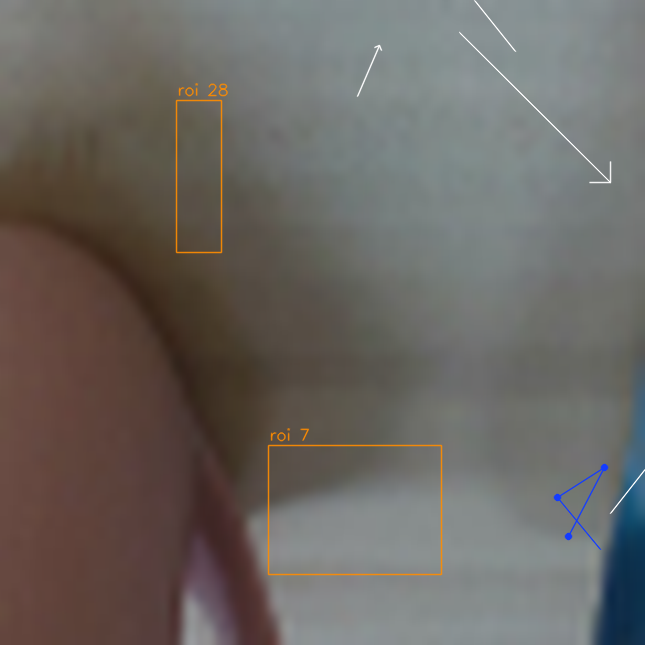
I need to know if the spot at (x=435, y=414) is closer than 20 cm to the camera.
No
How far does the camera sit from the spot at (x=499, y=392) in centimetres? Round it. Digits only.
27
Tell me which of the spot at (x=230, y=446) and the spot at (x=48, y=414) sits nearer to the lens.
spot at (x=48, y=414)
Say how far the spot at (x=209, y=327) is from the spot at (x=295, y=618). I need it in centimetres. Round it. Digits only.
6
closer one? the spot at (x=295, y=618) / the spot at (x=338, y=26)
spot at (x=338, y=26)
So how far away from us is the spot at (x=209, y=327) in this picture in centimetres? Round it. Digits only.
26
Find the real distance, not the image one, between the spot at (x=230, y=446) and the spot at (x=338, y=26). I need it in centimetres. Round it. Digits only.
7
